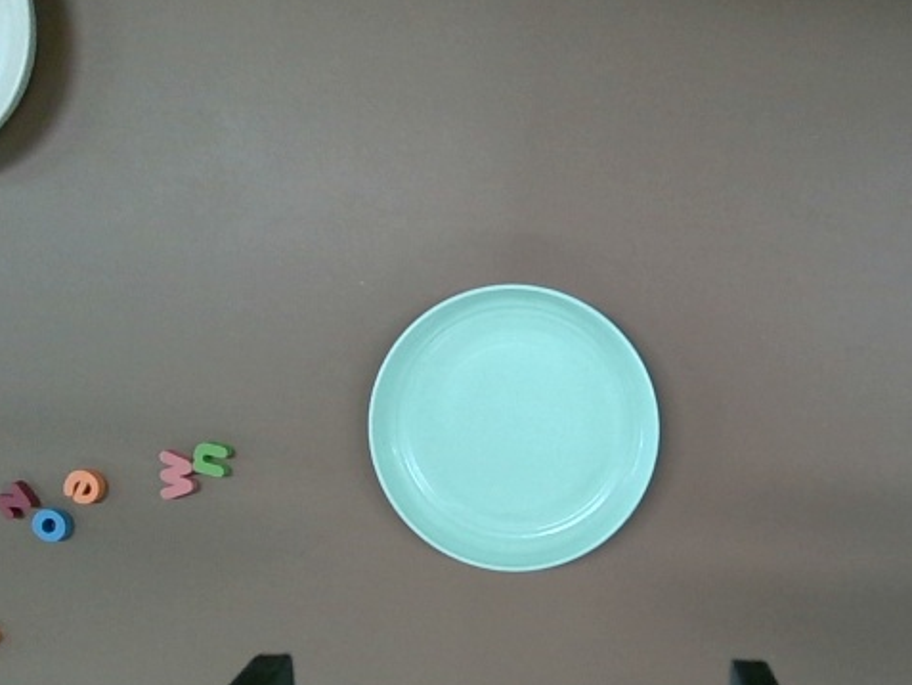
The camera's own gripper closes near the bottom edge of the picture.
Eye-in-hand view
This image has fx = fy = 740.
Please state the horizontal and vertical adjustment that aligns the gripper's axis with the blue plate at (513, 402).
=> 2.4 cm to the left, 2.1 cm up
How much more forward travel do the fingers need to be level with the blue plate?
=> 36.5 cm
